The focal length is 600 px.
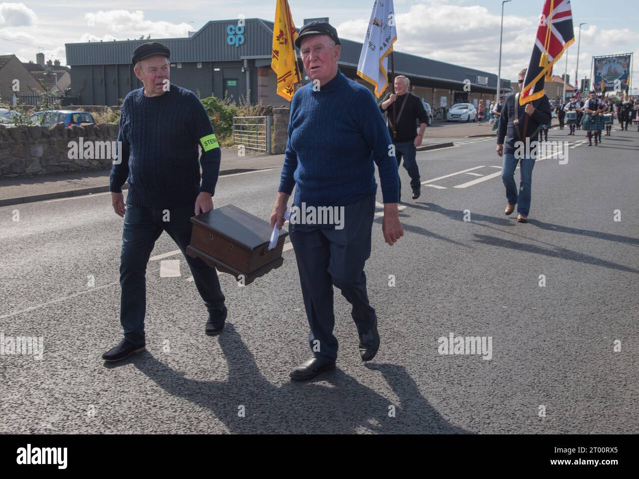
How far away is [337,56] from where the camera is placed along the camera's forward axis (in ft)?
11.4

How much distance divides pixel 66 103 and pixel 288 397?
42618mm

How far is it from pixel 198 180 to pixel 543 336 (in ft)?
8.64

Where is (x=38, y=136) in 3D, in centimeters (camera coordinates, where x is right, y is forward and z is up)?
(-615, 1318, 225)

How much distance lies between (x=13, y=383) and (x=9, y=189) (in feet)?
29.2

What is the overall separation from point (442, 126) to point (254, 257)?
39.2 meters

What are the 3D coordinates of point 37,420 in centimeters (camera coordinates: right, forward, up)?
(-143, 305, -92)

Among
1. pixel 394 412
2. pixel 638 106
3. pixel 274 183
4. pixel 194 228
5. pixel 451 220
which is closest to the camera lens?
pixel 394 412

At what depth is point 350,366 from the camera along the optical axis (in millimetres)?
3768

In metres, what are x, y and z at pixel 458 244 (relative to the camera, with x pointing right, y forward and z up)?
(1.63, 7.07, -0.06)

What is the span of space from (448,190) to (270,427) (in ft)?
29.3

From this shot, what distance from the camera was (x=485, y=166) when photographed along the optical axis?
1560cm

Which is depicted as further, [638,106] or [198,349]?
[638,106]

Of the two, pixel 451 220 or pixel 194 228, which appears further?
pixel 451 220

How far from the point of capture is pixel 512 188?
8.59 metres

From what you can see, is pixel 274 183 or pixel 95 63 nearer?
pixel 274 183

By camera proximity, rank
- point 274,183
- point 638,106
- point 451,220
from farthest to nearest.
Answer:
1. point 638,106
2. point 274,183
3. point 451,220

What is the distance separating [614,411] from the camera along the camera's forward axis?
3178 mm

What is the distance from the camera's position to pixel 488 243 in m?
7.16

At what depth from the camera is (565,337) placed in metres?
4.23

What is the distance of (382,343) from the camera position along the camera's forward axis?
4134 mm

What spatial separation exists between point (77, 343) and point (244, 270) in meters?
1.36

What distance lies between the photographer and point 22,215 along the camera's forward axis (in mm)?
9163
